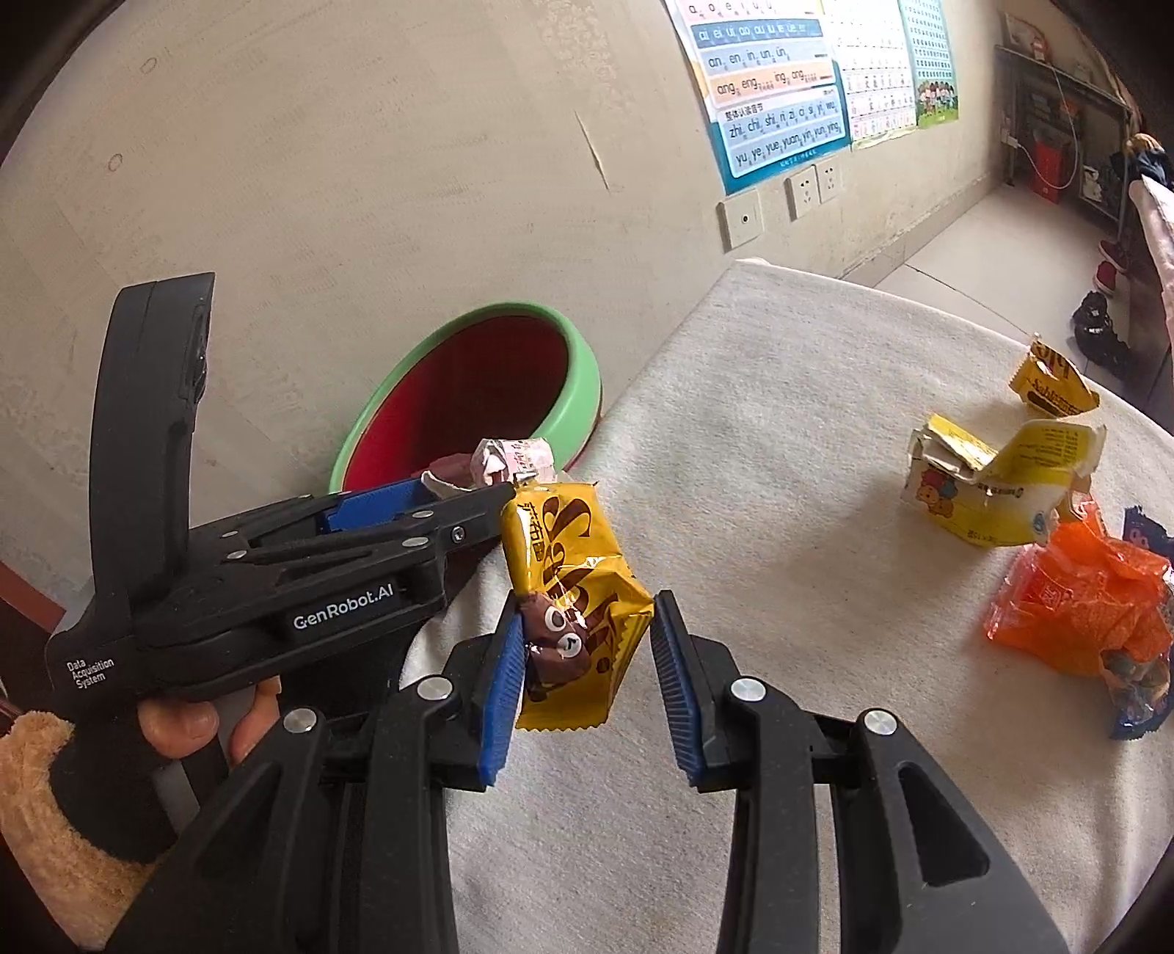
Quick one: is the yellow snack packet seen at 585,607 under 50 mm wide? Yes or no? Yes.
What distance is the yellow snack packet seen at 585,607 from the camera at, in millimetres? About 109 mm.
